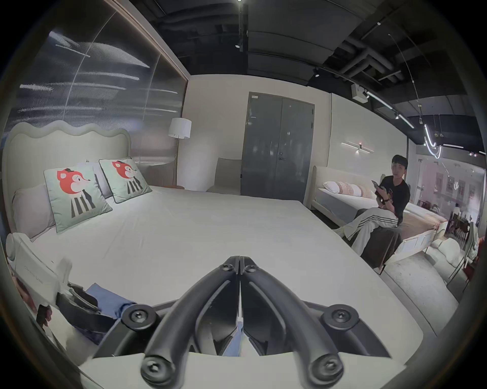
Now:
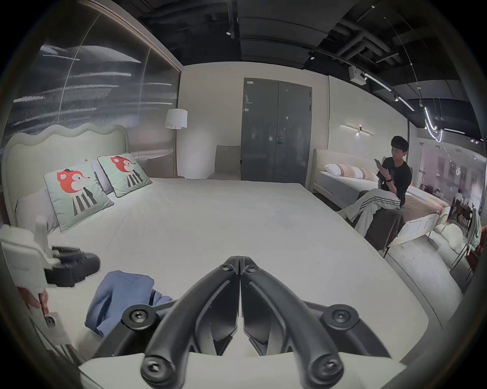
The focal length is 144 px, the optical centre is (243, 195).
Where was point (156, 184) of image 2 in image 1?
[156, 193]
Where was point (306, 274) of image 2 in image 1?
[305, 295]
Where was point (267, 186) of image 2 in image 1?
[267, 202]
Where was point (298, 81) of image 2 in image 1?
[301, 98]
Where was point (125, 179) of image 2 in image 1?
[125, 186]
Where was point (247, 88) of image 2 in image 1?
[252, 102]
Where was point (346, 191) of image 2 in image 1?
[344, 209]
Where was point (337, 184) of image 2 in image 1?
[335, 202]
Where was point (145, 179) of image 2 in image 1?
[145, 187]
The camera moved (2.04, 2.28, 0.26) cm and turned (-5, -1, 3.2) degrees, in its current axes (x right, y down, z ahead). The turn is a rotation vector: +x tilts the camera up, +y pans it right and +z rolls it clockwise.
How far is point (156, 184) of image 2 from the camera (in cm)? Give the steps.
In image 1: (156, 193)
Lens distortion: too large to triangulate
Depth ≈ 114.6 cm
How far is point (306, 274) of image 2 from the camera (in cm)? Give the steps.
In image 1: (305, 295)
Lens distortion: too large to triangulate
Depth ≈ 34.7 cm
